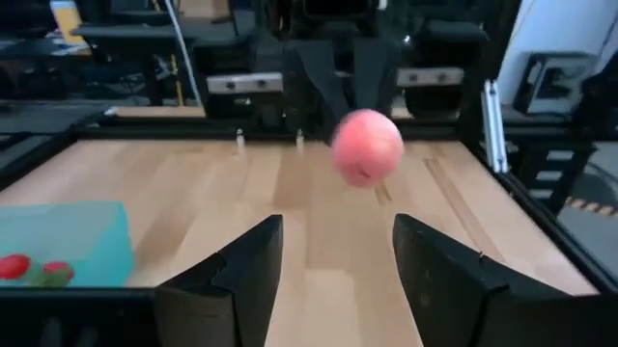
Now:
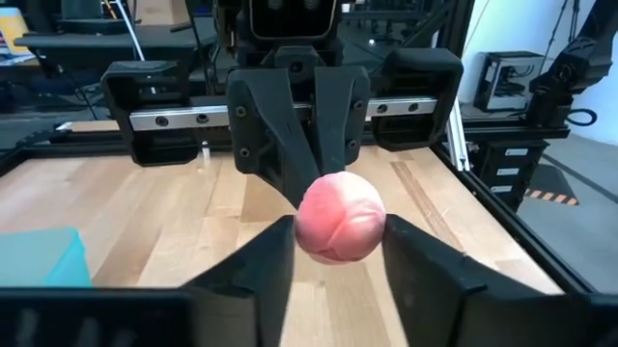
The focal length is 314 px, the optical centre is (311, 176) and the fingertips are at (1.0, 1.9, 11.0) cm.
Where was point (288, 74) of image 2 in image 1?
[332, 45]
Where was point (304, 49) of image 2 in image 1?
[347, 25]
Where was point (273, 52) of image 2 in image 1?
[320, 28]
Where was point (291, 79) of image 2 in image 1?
[334, 49]
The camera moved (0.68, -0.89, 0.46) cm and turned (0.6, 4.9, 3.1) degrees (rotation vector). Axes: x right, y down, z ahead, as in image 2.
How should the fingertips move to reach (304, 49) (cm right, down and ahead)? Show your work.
In image 1: (347, 25)
Lens distortion: small, but the parallax is too slight for a reliable depth
Depth ≈ 16.3 cm
Right of the camera = (x - centre x) × depth / focal length = (304 - 311) × 16.3 / 314 = -0.4 cm
Down from the camera = (y - centre y) × depth / focal length = (49 - 176) × 16.3 / 314 = -6.6 cm
From the fingertips = (right, down, depth) - fingertips = (-0.4, -6.6, 16.3) - (1.0, 1.9, 11.0) = (-1.4, -8.5, 5.3) cm
Between the fingers? no
